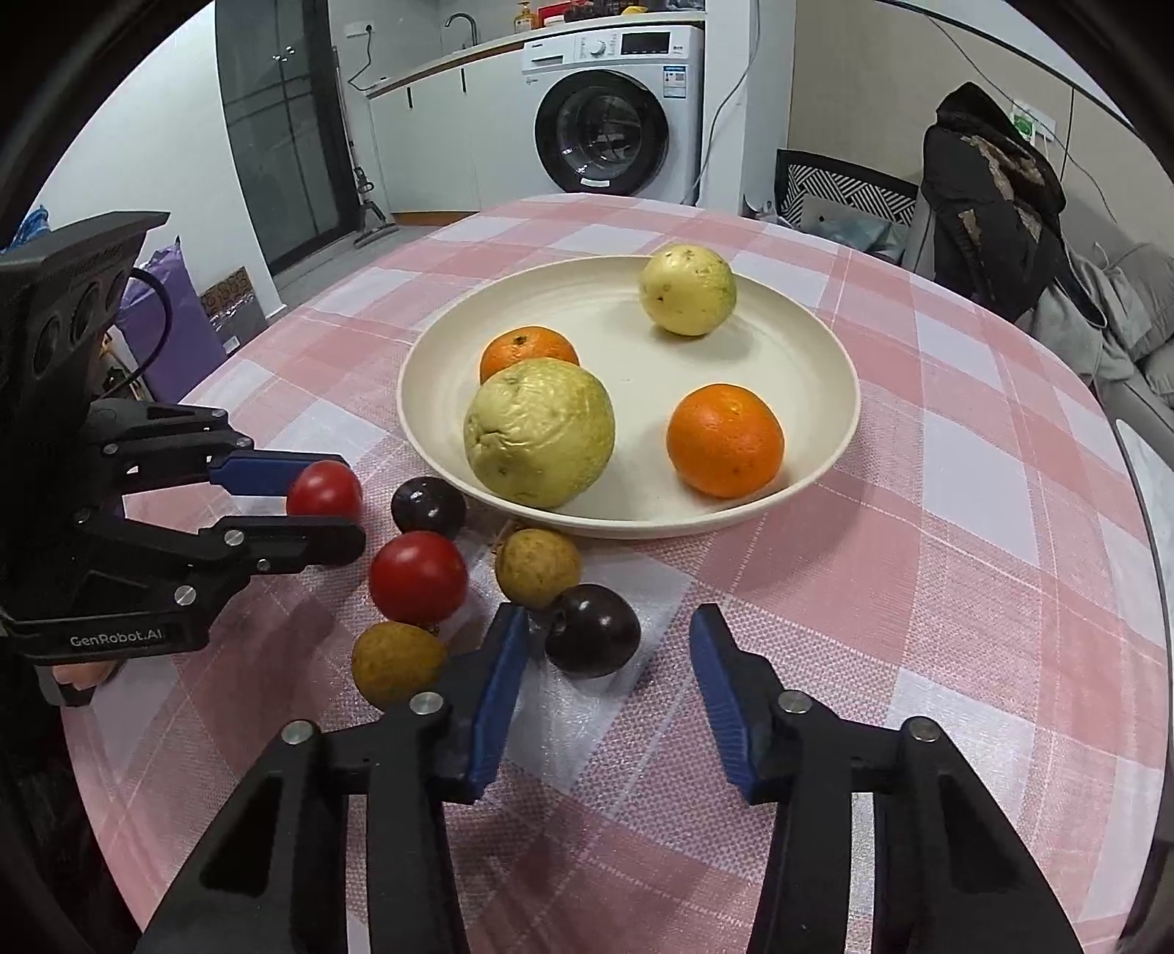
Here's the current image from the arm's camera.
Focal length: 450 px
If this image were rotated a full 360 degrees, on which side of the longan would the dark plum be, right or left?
Right
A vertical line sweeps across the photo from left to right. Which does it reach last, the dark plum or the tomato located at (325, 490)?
The dark plum
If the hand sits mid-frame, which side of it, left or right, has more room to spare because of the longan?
Right
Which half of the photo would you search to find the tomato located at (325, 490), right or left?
Left
